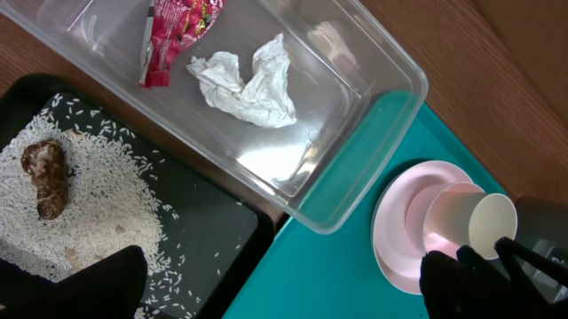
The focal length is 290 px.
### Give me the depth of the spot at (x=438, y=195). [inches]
14.1

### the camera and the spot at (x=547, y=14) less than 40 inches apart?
yep

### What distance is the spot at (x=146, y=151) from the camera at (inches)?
11.8

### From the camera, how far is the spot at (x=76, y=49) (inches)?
10.9

